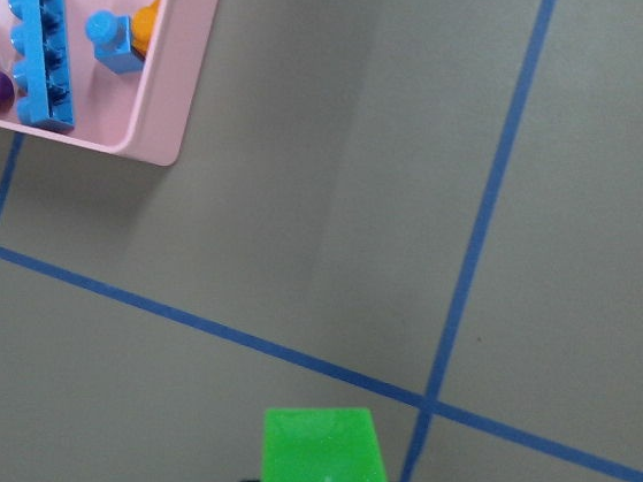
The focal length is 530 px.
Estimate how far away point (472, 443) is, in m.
0.38
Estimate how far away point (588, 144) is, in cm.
38.2
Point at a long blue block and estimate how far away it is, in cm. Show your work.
Position in the image: (40, 73)
Endpoints: (20, 53), (67, 50)
Size in the image = sqrt((67 - 20)**2 + (53 - 50)**2) = 47 px
Actual size ~ 4.1 cm
Depth = focal length * actual size / size in the image = 530 * 4.1 / 47 = 46.2 cm
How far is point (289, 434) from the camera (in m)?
0.15
